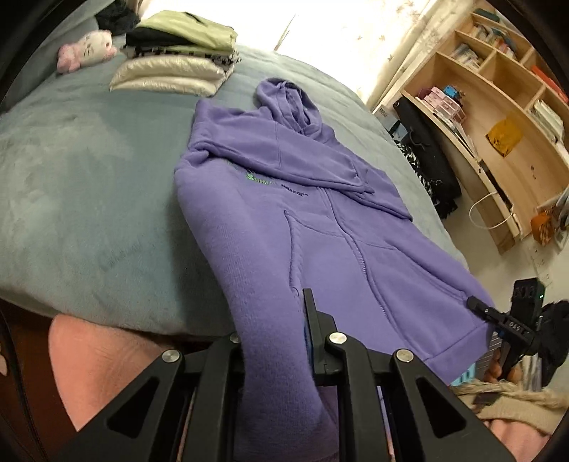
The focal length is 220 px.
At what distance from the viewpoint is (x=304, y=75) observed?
0.87m

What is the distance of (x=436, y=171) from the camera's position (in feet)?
3.16

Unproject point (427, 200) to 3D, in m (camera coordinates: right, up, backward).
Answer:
(0.544, 0.154, -0.696)

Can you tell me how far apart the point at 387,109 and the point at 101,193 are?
5.543ft

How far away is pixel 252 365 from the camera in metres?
0.07

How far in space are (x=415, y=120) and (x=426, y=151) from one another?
0.23m

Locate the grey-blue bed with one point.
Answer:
(71,178)

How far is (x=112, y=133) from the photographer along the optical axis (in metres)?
0.25

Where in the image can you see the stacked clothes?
[178, 53]

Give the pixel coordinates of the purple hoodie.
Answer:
[320, 213]

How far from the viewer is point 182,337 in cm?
17.8

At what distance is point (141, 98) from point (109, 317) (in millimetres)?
433

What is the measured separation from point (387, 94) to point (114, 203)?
172.0 centimetres

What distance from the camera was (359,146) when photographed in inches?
25.38

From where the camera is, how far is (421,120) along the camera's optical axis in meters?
1.01

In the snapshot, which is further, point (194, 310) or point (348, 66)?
point (348, 66)

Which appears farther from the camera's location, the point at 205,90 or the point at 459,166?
the point at 459,166

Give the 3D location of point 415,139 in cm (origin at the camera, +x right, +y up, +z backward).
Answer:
(79.2, 61.4, -104.1)

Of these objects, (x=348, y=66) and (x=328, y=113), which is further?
(x=348, y=66)

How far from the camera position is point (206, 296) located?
20.4cm
